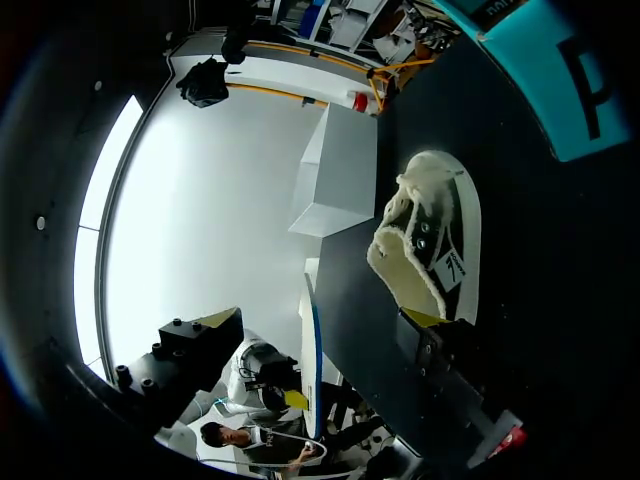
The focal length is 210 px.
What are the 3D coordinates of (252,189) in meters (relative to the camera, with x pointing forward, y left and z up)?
(1.596, 0.548, 0.389)

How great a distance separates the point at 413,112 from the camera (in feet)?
1.128

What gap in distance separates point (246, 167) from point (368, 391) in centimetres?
170.2

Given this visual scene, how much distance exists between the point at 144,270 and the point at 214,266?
659 mm

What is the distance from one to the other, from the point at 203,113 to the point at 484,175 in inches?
85.07

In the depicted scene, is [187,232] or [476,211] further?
[187,232]

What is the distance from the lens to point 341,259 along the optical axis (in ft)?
1.959

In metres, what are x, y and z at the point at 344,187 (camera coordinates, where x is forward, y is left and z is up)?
(0.440, -0.050, 0.108)

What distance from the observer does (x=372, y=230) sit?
45.1 cm

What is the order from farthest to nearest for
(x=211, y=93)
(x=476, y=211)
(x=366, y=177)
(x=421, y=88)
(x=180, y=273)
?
(x=180, y=273), (x=211, y=93), (x=366, y=177), (x=421, y=88), (x=476, y=211)

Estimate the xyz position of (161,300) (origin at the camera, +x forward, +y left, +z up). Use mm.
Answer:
(1278, 1278, -500)

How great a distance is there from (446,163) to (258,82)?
2.360m

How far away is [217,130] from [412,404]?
2.081 m

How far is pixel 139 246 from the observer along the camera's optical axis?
4.135 feet

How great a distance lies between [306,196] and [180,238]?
121.9cm

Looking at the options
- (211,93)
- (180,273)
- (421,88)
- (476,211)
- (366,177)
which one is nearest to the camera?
(476,211)

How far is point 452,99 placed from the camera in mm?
234

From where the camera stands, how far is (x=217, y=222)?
1.494m

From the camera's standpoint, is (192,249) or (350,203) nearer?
(350,203)

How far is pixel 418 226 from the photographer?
0.601 feet

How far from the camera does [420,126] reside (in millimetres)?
322

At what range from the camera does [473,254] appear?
17.8cm
